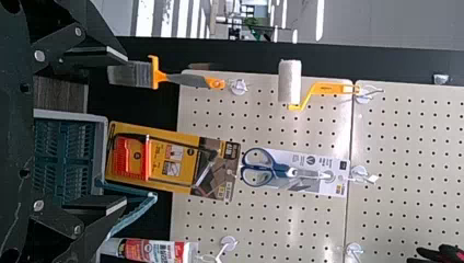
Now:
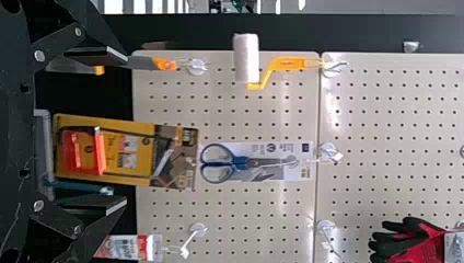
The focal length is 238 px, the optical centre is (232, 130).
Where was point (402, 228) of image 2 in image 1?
[437, 256]
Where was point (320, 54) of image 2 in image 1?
[353, 82]
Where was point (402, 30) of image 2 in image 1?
[432, 64]
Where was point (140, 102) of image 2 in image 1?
[184, 116]
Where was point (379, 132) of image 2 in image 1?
[410, 158]
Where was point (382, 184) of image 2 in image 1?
[414, 211]
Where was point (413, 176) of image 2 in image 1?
[445, 206]
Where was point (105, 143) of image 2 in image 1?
[153, 150]
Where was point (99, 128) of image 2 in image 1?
[148, 137]
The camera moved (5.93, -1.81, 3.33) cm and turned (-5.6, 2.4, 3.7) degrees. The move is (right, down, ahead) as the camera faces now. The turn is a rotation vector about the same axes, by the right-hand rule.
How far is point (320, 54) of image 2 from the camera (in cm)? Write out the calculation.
In image 1: (353, 82)
Lens distortion: small
Without the rotation = (353, 82) rotated by (5.6, -2.4, -3.7) degrees = (340, 51)
Parallax in x = 340 − 320 = 20 px
Pixels from centre = 340 − 232 = 108 px
Depth = (focal length × move right − pixels from centre × move ahead) ÷ parallax = (238 × 5.93 − 108 × 3.33) ÷ 20 = (1411.34 − 359.64) ÷ 20 = 1051.7 ÷ 20 = 52.6 cm
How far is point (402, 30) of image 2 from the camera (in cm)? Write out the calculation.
In image 1: (432, 64)
Lens distortion: small
Without the rotation = (432, 64) rotated by (5.6, -2.4, -3.7) degrees = (417, 28)
Parallax in x = 417 − 402 = 15 px
Pixels from centre = 417 − 232 = 185 px
Depth = (focal length × move right − pixels from centre × move ahead) ÷ parallax = (238 × 5.93 − 185 × 3.33) ÷ 15 = (1411.34 − 616.05) ÷ 15 = 795.29 ÷ 15 = 53.0 cm
